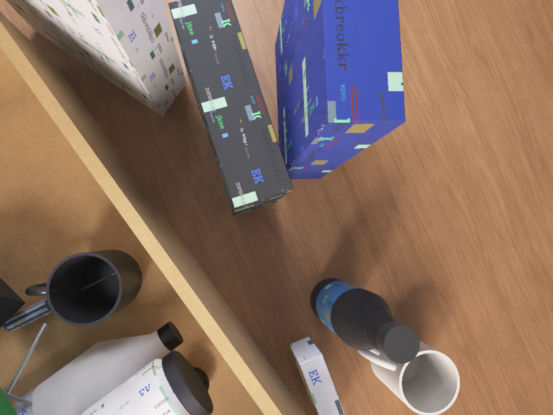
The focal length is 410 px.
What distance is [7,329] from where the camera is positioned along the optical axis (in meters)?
0.491

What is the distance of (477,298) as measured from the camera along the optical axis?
0.578m

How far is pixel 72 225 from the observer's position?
1.714 feet

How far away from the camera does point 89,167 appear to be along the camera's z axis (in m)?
0.368

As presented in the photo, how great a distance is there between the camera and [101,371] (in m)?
0.436

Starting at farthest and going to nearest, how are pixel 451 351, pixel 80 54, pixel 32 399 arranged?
pixel 451 351 → pixel 80 54 → pixel 32 399

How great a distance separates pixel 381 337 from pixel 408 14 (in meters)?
0.483

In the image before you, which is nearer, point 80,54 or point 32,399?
point 32,399

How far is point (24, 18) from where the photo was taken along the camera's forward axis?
19.72 inches

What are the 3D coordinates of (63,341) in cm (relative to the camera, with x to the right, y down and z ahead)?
(-26.8, 16.8, 51.1)

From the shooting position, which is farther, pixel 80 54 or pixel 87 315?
pixel 80 54

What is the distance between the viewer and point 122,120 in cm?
54.2

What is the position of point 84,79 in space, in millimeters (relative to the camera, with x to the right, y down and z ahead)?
(-254, -169, 540)

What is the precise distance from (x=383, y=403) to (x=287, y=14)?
1.663 ft

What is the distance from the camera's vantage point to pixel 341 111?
28.0 centimetres

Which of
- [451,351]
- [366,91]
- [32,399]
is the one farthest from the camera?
[451,351]

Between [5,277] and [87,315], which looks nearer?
[87,315]

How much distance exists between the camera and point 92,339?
0.515m

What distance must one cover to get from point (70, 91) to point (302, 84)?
0.307m

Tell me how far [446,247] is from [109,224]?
46.2 cm

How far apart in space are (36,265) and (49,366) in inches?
4.98

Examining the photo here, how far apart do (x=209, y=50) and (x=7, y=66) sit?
0.247 m

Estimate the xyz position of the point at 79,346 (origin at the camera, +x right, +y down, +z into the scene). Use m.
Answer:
(-0.248, 0.174, 0.513)
